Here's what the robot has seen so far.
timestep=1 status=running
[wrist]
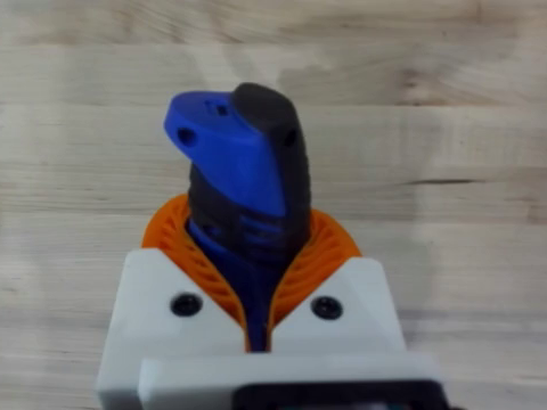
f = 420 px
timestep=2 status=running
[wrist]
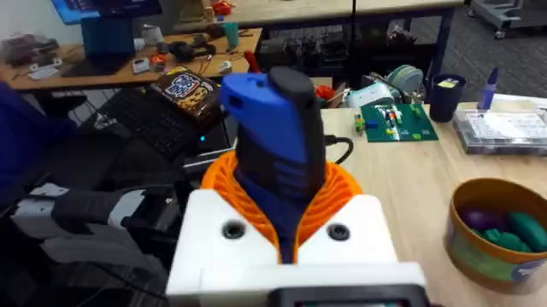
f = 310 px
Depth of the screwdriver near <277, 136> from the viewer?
0.15 m
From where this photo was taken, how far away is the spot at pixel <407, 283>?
0.11 m
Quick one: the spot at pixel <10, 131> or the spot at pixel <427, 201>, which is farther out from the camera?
the spot at pixel <10, 131>
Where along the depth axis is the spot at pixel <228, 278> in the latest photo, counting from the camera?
0.11 m
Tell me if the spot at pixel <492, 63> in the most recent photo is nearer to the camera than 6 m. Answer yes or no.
yes
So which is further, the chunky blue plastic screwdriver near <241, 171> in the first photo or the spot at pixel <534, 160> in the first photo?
the spot at pixel <534, 160> in the first photo
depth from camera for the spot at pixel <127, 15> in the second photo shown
1.76 m
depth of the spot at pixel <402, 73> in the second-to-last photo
0.32 m
